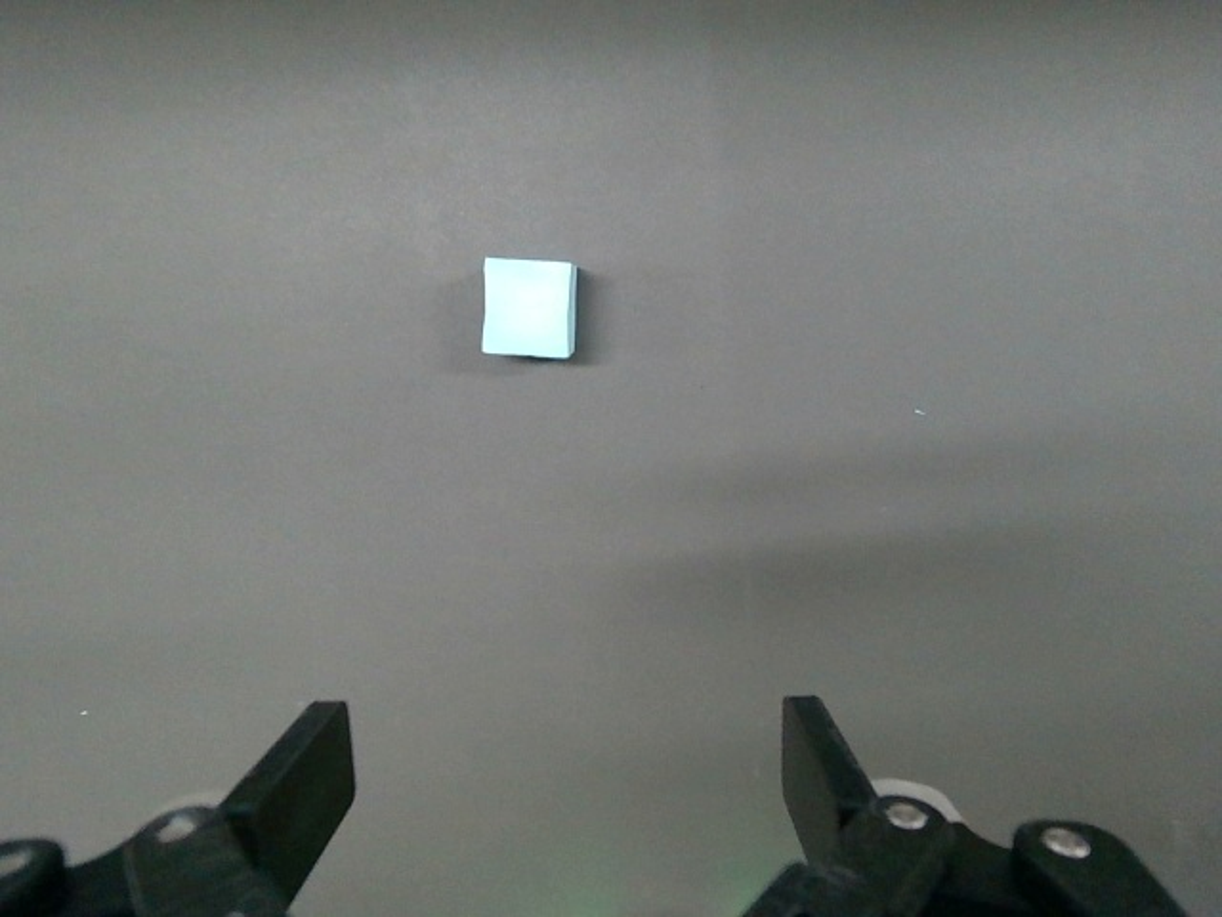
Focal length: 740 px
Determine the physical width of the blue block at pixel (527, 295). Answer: about 2.3 inches
